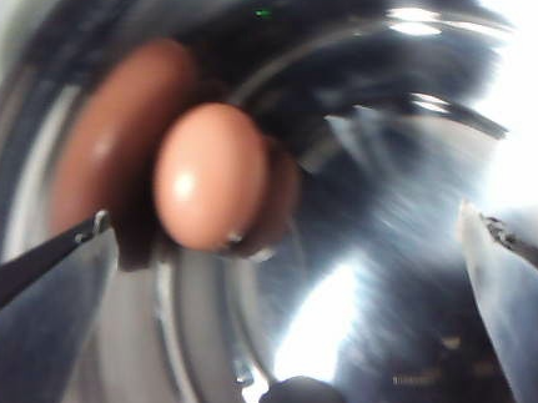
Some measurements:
Relative to my fingertips, how far to the side is the brown egg located at [211, 170] (centimeters)?
It comes to 3.1 cm to the left.

What is the forward (approach-axis) distance from the jaw tips to the brown egg located at [211, 170] (centimeters)?
Still 8.7 cm.

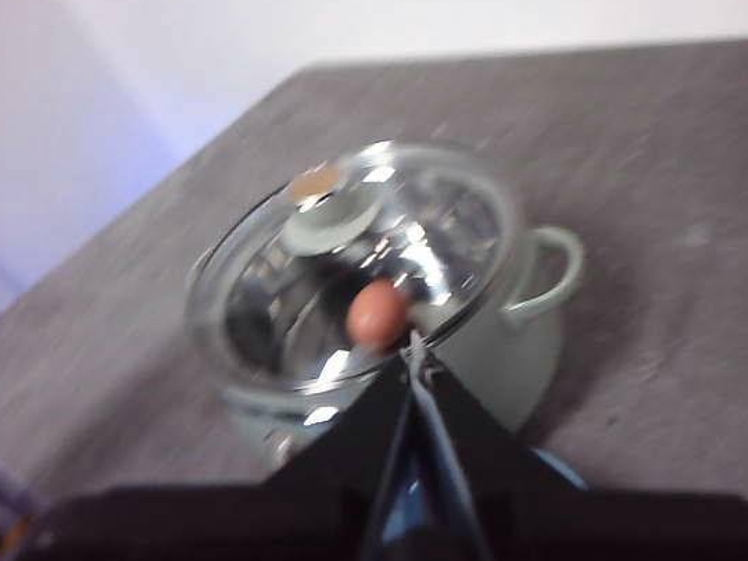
Relative to my fingertips, how far to the side is the brown egg located at [379, 310] (centimeters)?
It comes to 2.8 cm to the left.

What is the forward (approach-axis) distance from the jaw tips to the brown egg located at [379, 310] (centimeters)?
Still 30.9 cm.

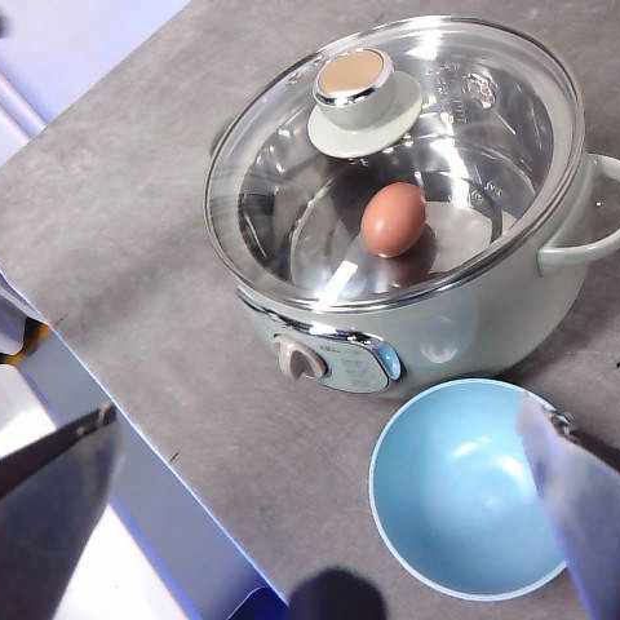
Relative to my fingertips, how far to the side is the lid located at [459, 109] (centimeters)?
It comes to 9.5 cm to the right.

What is the forward (approach-axis) distance from the jaw tips to the lid located at [459, 109] (centimeters)?
Still 34.1 cm.

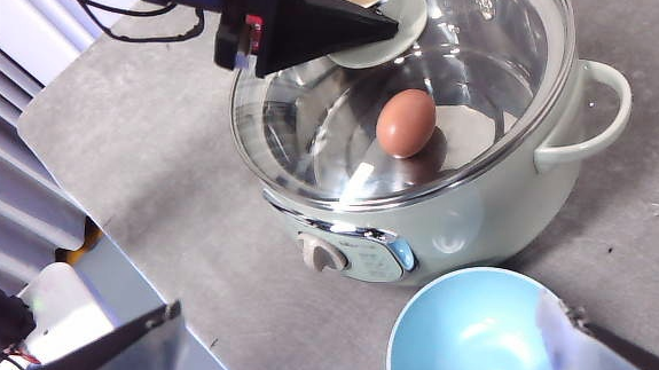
Relative to my fingertips, how far to the side is the lid located at [492, 53] (centimeters)?
It comes to 9.9 cm to the right.

What is the forward (approach-axis) distance from the jaw tips to the lid located at [492, 53] (centimeters)?
Still 32.8 cm.

